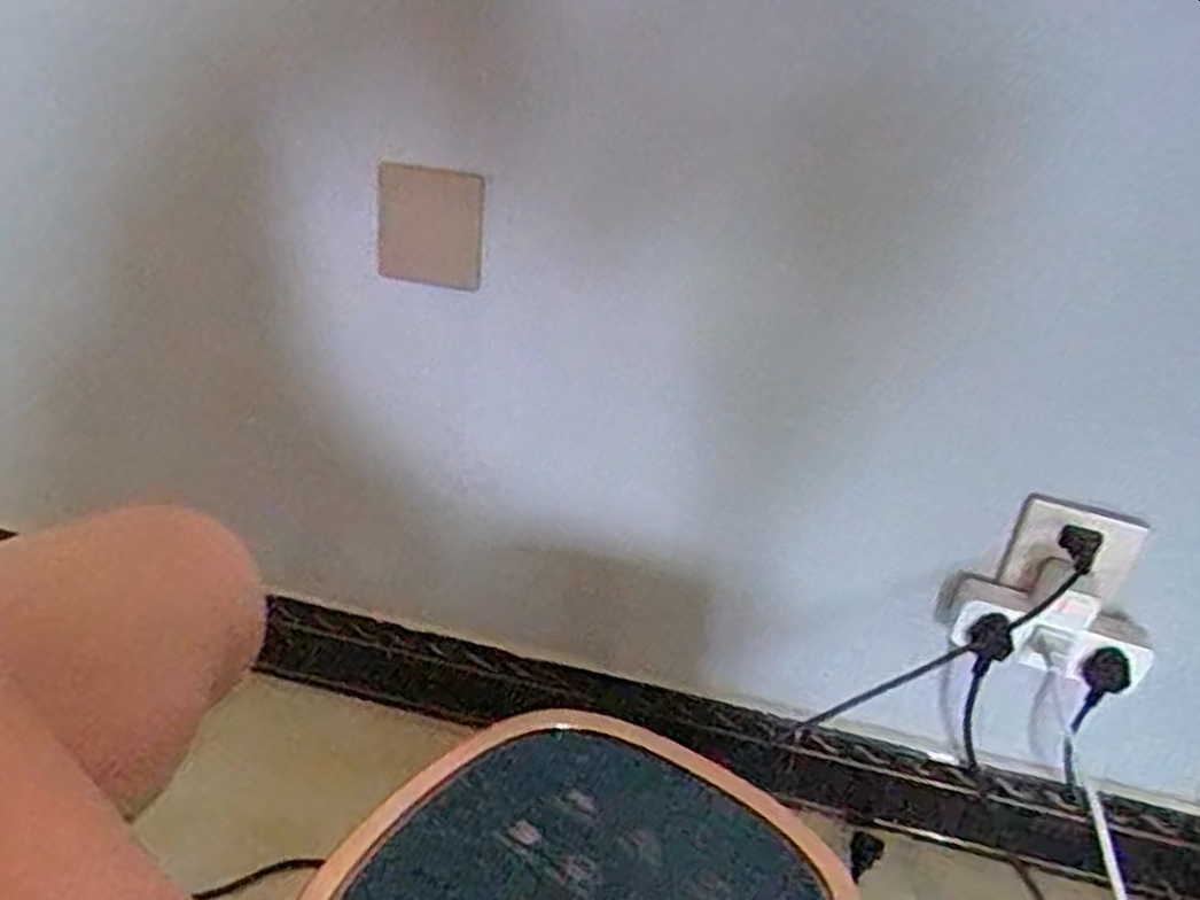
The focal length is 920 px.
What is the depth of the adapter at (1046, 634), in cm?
66.4
